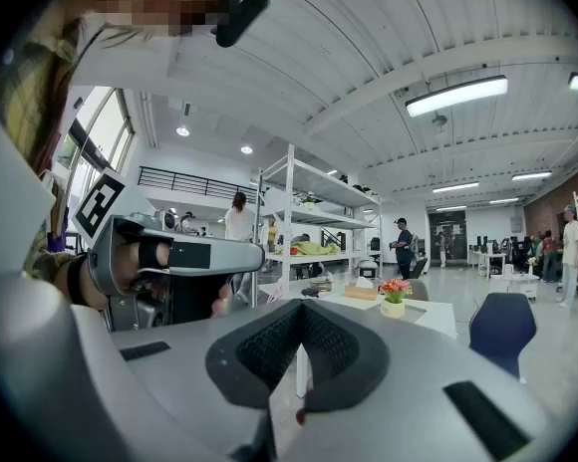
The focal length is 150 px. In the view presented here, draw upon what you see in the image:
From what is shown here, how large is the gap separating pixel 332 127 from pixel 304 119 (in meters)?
0.479

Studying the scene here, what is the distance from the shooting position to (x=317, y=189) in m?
1.984

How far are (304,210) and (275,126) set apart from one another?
153.8cm

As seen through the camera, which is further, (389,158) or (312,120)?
(389,158)

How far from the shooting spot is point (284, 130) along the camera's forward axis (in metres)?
2.018

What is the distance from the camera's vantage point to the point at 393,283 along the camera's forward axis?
630 mm

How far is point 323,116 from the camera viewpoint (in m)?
1.718

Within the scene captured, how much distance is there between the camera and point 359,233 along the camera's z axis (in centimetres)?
273.8

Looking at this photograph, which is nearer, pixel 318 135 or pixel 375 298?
pixel 375 298

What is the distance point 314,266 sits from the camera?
3144 millimetres

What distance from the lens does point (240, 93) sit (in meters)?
1.441

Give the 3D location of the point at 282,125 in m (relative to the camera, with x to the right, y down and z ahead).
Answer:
(-0.116, -1.556, 1.960)

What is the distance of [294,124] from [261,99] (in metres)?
0.633

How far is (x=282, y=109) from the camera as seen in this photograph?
178.6 cm

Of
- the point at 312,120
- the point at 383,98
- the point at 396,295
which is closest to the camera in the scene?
the point at 396,295

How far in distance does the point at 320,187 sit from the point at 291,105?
4.028 ft

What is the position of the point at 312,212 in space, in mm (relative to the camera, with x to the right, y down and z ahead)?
(212, -168, 1346)

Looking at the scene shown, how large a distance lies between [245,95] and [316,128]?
1063 mm

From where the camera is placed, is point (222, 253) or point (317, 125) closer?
point (222, 253)

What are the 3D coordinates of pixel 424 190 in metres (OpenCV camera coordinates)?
(4.229, -1.270, 3.609)

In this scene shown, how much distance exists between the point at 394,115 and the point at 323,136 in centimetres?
120.6

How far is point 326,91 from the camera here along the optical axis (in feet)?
4.584

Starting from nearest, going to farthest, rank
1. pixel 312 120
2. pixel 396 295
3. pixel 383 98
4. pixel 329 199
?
1. pixel 396 295
2. pixel 383 98
3. pixel 312 120
4. pixel 329 199
